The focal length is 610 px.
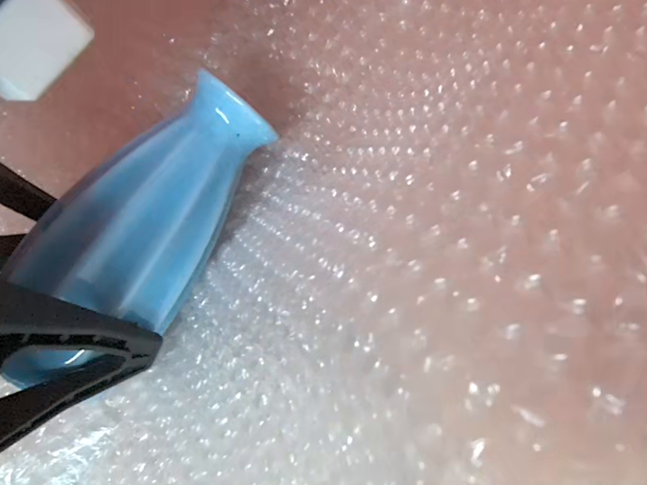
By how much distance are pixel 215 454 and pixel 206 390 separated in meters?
0.02

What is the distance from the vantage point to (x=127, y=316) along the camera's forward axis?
0.798 feet

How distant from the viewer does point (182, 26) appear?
31.1 cm

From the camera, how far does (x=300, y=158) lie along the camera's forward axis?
0.861 feet

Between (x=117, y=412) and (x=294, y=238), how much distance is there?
10.6 cm

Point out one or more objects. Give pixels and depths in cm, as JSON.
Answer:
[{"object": "small glossy light-blue ceramic vase", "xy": [175, 170], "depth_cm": 24.8}]

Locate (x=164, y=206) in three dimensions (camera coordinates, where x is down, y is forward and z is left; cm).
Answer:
(-1.2, 24.6, 5.8)

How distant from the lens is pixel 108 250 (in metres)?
0.24

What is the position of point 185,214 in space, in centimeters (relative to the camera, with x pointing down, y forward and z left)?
(-0.9, 24.9, 5.1)

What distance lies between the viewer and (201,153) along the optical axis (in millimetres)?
251

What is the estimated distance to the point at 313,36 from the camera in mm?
275

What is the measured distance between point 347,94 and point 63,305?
0.13 metres

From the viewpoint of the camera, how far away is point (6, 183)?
0.731 ft

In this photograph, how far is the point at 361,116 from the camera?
255 millimetres

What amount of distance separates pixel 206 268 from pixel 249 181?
0.04 metres
